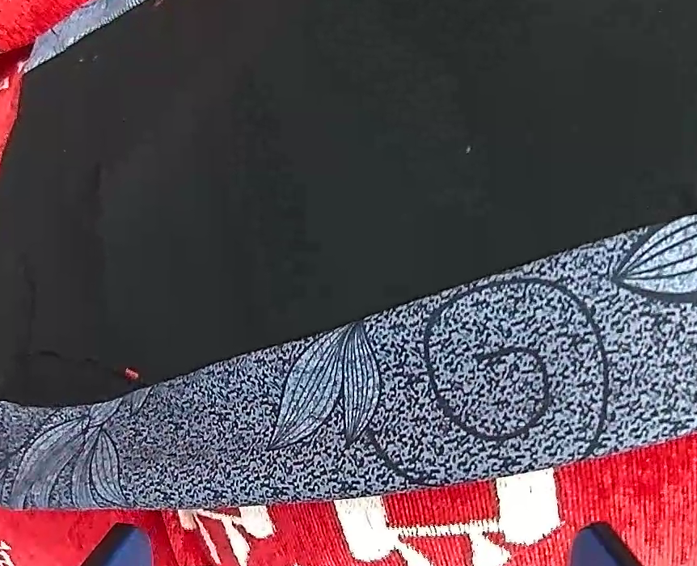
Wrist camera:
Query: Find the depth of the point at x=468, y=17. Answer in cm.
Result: The camera is separated from the point at x=468, y=17 by 16.8 cm.
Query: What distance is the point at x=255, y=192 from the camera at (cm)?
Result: The distance from the camera to the point at x=255, y=192 is 19.5 cm.
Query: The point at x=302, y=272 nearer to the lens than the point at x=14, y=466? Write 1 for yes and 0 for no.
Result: 1
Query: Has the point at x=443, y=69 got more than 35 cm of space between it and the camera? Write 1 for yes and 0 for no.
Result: 0
